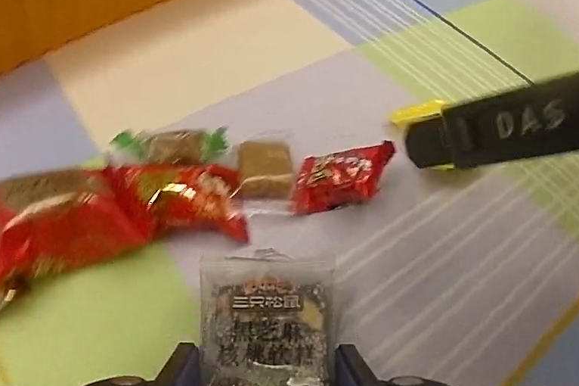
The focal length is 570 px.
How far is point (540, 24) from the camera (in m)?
0.33
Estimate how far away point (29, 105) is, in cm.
24.9
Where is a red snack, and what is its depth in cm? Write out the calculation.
Position in the image: (340, 179)
Opposite edges: (293, 189), (382, 170)
Size in pixels = √((382 - 293)² + (189 - 170)²) = 91 px
True size ≈ 3.4 cm
Depth = focal length × true size / size in pixels = 570 × 3.4 / 91 = 21.3 cm
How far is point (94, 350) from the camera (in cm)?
17.5
